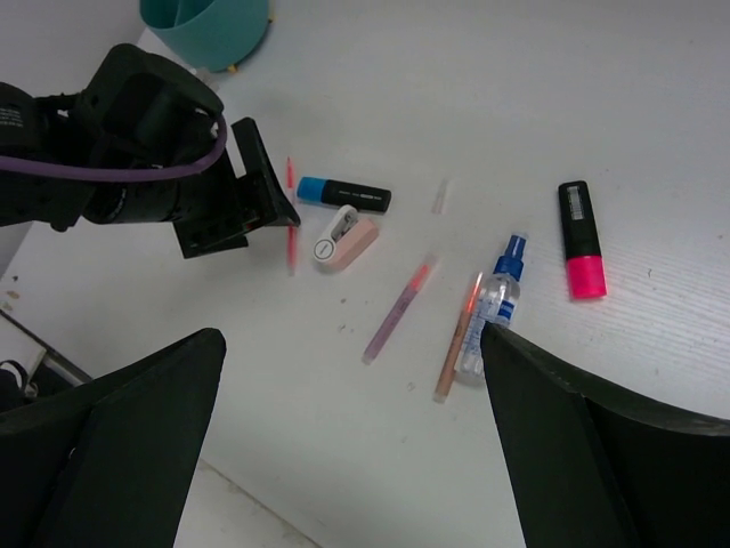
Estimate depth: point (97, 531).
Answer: roughly 8.0 cm
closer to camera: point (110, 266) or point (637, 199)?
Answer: point (637, 199)
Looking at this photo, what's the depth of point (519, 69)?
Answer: roughly 45.8 cm
